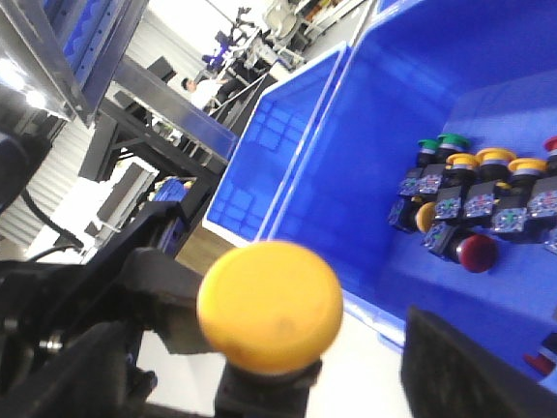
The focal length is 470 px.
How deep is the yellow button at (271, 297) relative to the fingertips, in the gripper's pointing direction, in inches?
Approximately 0.4 in.
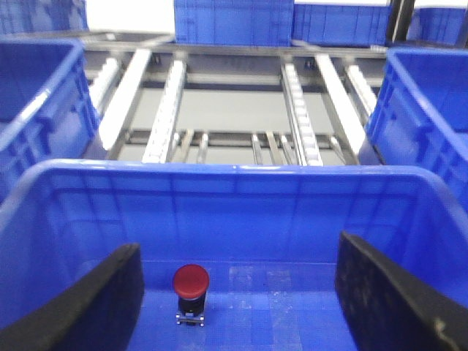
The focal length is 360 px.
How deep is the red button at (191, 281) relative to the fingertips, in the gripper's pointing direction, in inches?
Approximately 8.4 in.
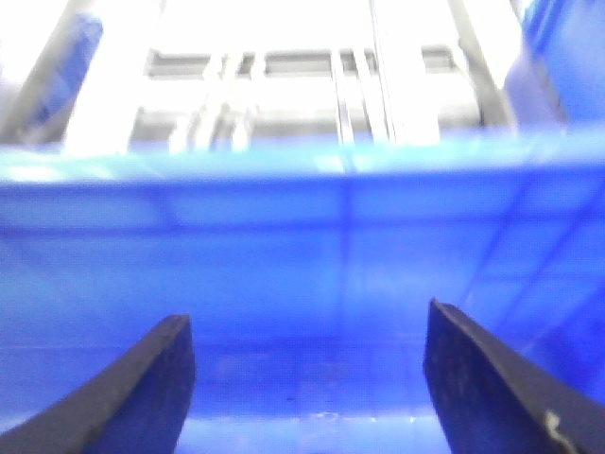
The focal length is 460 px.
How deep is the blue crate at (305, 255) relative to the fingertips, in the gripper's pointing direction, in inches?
Approximately 3.7 in.
